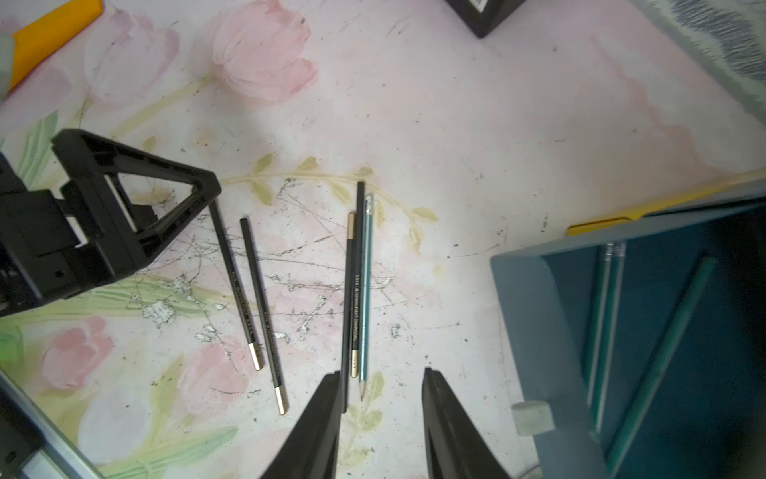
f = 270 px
Looking at the image, how far left or right of the fingertips is the teal pencil @ (368, 198) (centimeters)?
left: 1.3 centimeters
Side offset from my fingertips to the long black pencil @ (261, 303)?
a. left: 11.4 centimeters
b. right: 11.4 centimeters
a.
Along the gripper's forward direction, how far do the fingertips have left to the teal pencil @ (368, 198)?
a. 9.5 centimeters
b. 13.6 centimeters
c. 19.4 centimeters
d. 27.6 centimeters
c.
How much does the wrist need to advance for the fingertips to be even with the long black pencil @ (261, 303)?
a. 13.8 centimeters
b. 39.1 centimeters
c. 23.3 centimeters
a.
